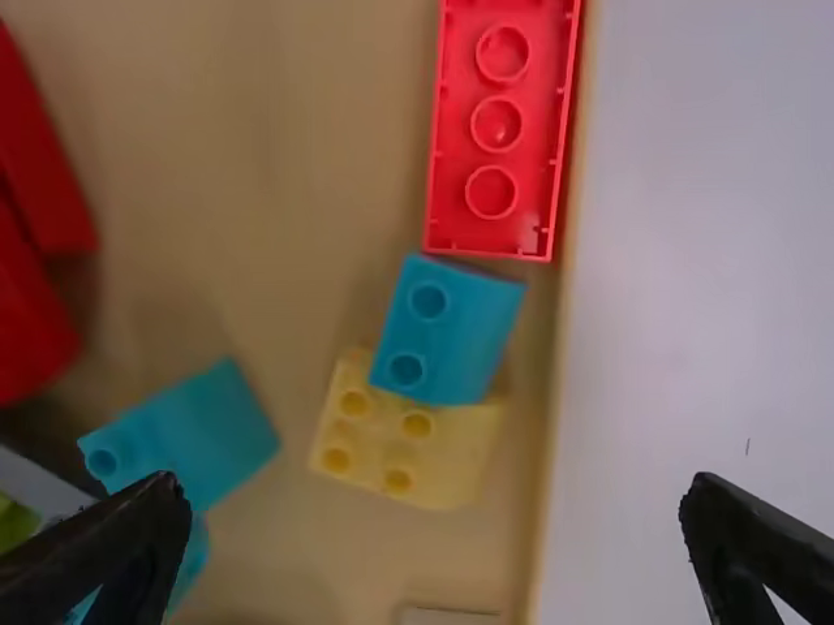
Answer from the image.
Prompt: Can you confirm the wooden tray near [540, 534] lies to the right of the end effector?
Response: yes

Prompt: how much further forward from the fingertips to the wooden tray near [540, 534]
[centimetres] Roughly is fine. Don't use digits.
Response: four centimetres

